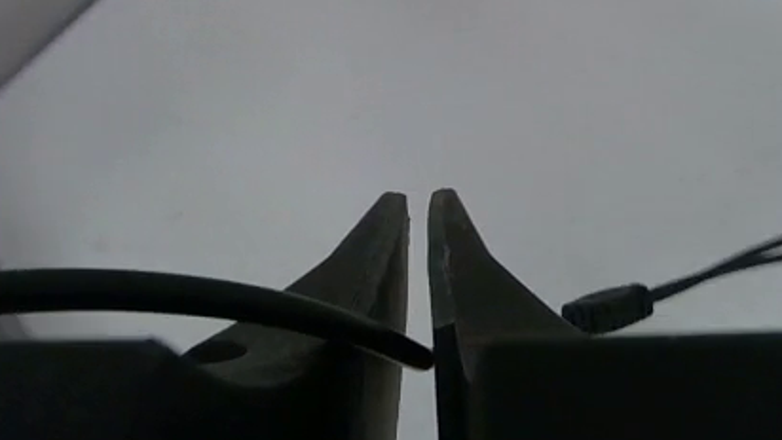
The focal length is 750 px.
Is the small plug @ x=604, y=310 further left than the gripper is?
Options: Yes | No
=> No
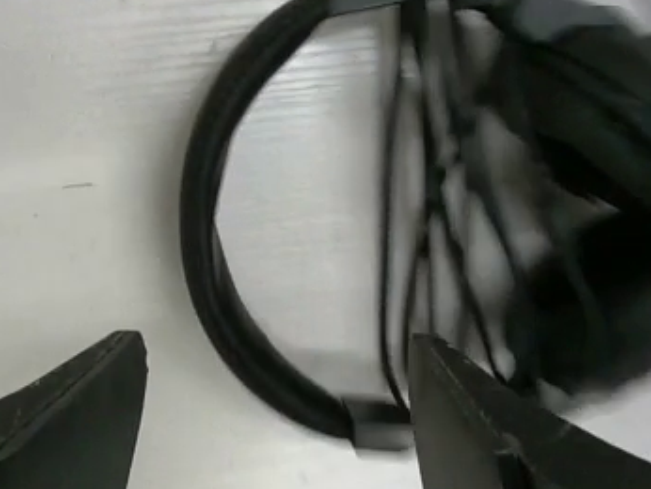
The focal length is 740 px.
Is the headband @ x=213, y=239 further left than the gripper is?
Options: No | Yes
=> Yes
